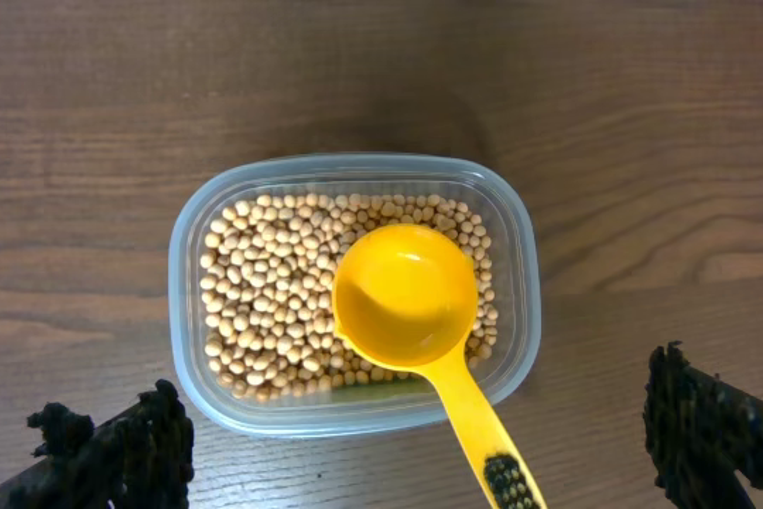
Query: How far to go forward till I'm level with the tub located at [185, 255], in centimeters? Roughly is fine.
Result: approx. 10 centimeters
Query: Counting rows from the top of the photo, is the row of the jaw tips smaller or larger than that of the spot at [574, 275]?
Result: larger
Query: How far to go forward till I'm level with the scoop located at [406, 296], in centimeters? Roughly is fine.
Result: approx. 11 centimeters
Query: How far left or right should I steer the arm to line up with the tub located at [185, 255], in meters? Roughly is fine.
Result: left: 0.09 meters
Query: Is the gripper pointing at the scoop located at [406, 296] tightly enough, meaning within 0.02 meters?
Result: no
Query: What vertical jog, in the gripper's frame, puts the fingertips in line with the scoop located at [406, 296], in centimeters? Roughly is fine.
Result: down: 4 centimeters
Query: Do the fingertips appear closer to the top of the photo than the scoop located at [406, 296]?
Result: no
